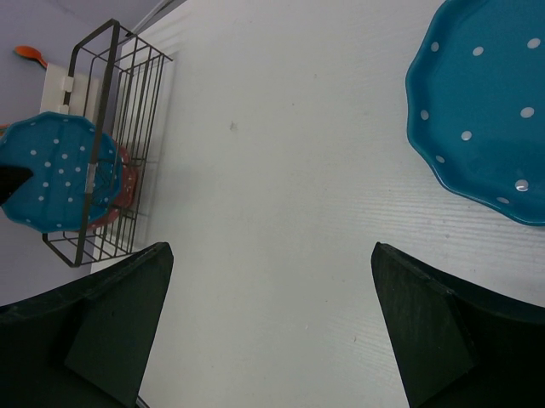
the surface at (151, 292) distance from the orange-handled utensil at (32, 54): 31.1 inches
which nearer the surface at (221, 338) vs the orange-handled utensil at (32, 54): The surface at (221, 338)
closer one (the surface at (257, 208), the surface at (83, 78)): The surface at (257, 208)
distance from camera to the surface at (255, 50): 17.4 inches
